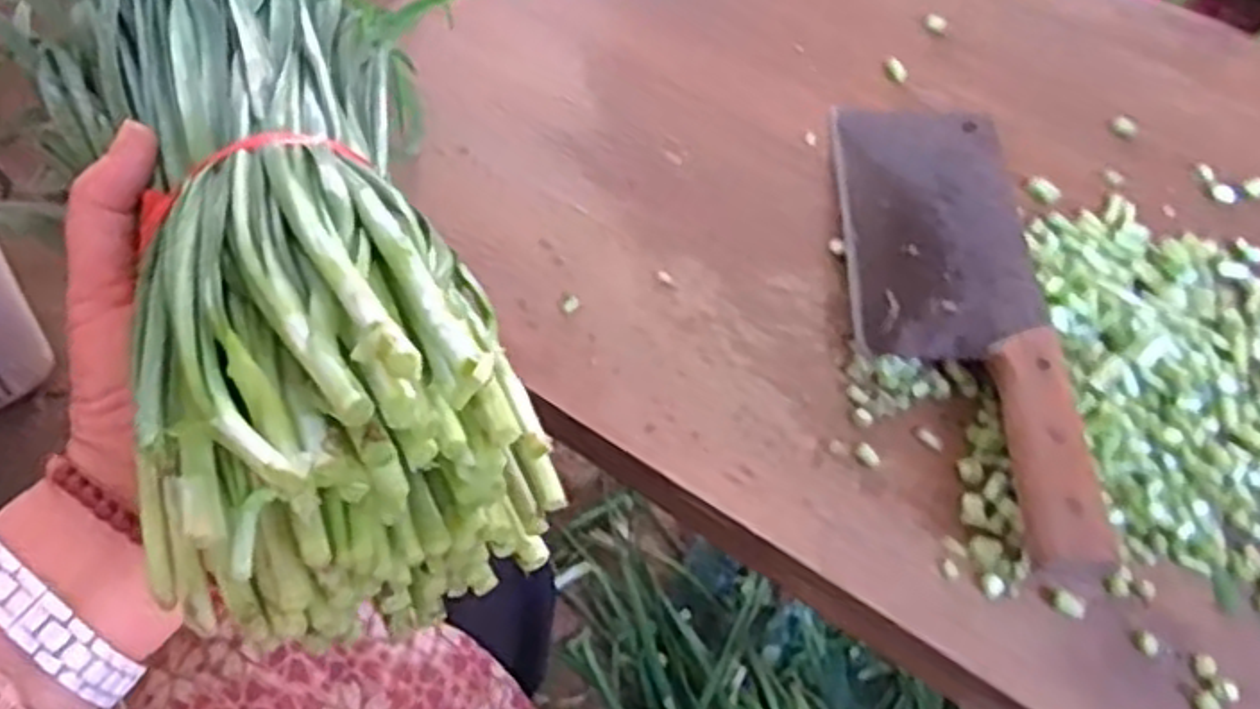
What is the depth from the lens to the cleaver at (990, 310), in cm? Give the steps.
Opposite edges: (901, 112), (1037, 573)
Real size parallel to the image plane ~ 24.6 cm
Size in the image = sqrt((1037 - 901)**2 + (573 - 112)**2) = 481 px
Focal length ~ 1020 px
Distance from the camera = focal length * real size / size in the image = 1020 * 24.6 / 481 = 52.2 cm
